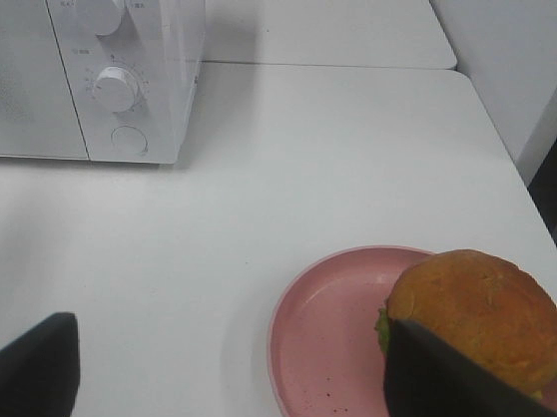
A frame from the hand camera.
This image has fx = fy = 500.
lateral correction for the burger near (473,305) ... Right.
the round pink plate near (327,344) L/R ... Right.
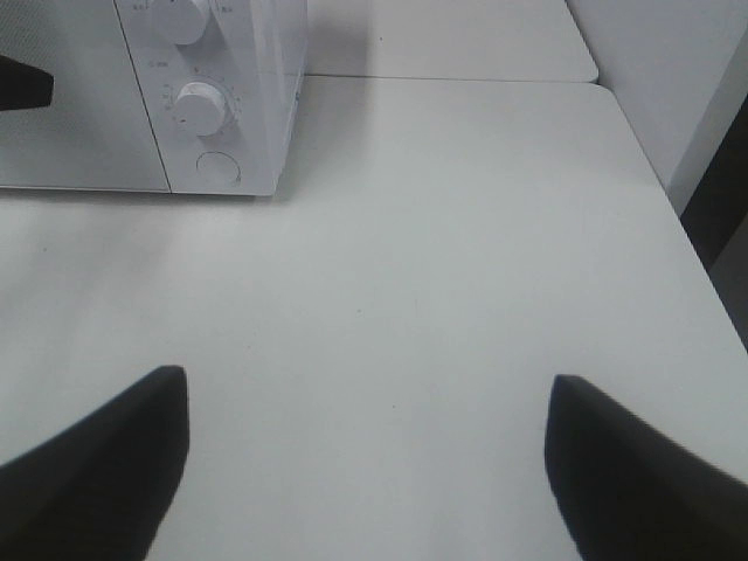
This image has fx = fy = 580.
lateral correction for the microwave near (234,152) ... Left.
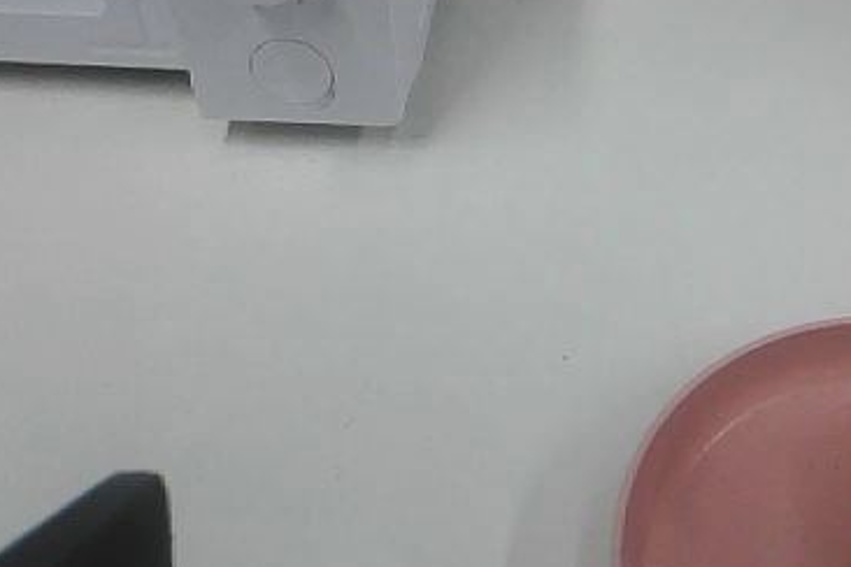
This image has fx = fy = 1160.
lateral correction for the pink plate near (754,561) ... Right.
